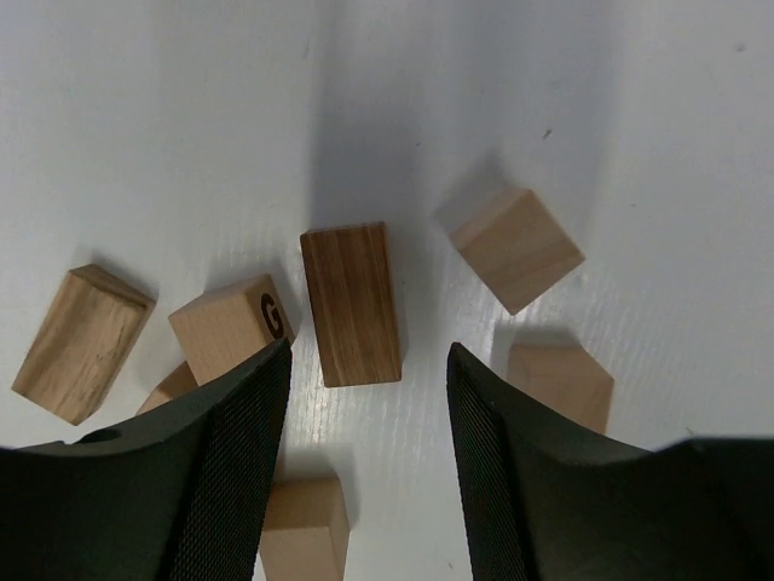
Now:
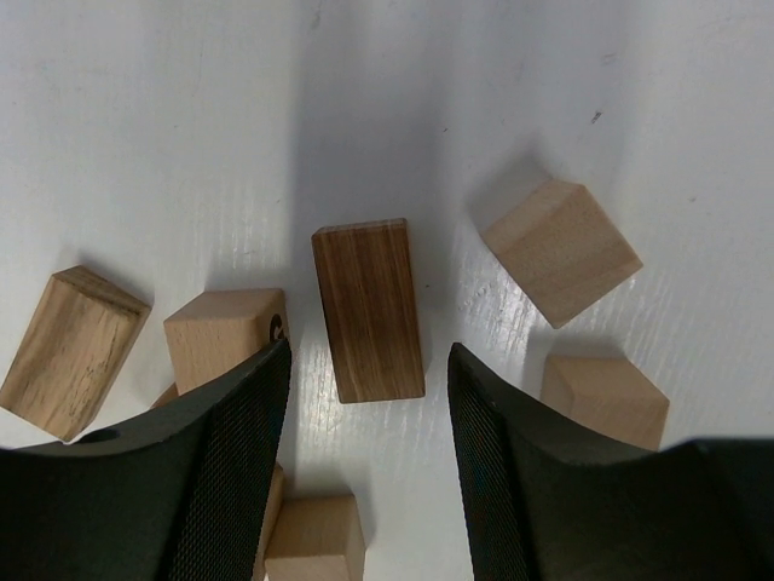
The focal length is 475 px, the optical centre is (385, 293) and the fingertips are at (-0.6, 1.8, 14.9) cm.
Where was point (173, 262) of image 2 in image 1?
[177, 261]
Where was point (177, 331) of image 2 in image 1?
[181, 318]
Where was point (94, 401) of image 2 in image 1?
[103, 386]
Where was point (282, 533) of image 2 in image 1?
[272, 510]
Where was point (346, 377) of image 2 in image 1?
[330, 364]
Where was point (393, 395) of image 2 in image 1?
[373, 379]
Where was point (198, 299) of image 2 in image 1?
[199, 297]
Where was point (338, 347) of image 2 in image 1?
[323, 337]
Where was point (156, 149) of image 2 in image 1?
[165, 160]
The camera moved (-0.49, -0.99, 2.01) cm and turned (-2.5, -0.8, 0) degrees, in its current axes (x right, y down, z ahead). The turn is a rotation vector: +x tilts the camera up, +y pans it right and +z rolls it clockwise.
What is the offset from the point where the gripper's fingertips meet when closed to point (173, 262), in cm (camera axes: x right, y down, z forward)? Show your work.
Same point in image 1: (177, 261)
Lens distortion: small
Corrected for the turn = (177, 261) rotated by (2.5, 0.8, 0) degrees = (184, 240)
Parallax in y = 240 − 262 = -22 px
Pixels from centre = 240 − 293 = -53 px
Depth = (focal length × move down − pixels from centre × move ahead) ÷ parallax = (475 × (-0.99) − (-53) × 2.01) ÷ (-22) = (-470.25 − (-106.53)) ÷ (-22) = -363.72 ÷ (-22) = 16.5 cm
Right of the camera = (x − centre x) × depth ÷ focal length = (173 − 385) × 16.5 ÷ 475 = -7.4 cm
Down from the camera = (y − centre y) × depth ÷ focal length = (262 − 293) × 16.5 ÷ 475 = -1.1 cm
Offset = (right, down, depth) − fingertips = (-7.4, -1.1, 16.5) − (-0.6, 1.8, 14.9) = (-6.8, -2.9, 1.6) cm
If I closed now, would that point be between the fingertips? no
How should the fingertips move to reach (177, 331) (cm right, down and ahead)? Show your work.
Same point in image 1: (181, 318)
Lens distortion: small
Corrected for the turn = (181, 318) rotated by (2.5, 0.8, 0) degrees = (189, 297)
Parallax in y = 297 − 331 = -34 px
Pixels from centre = 297 − 293 = 4 px
Depth = (focal length × move down − pixels from centre × move ahead) ÷ parallax = (475 × (-0.99) − 4 × 2.01) ÷ (-34) = (-470.25 − 8.04) ÷ (-34) = -478.29 ÷ (-34) = 14.1 cm
Right of the camera = (x − centre x) × depth ÷ focal length = (177 − 385) × 14.1 ÷ 475 = -6.2 cm
Down from the camera = (y − centre y) × depth ÷ focal length = (331 − 293) × 14.1 ÷ 475 = 1.1 cm
Offset = (right, down, depth) − fingertips = (-6.2, 1.1, 14.1) − (-0.6, 1.8, 14.9) = (-5.6, -0.7, -0.8) cm
If I closed now, would that point be between the fingertips? no
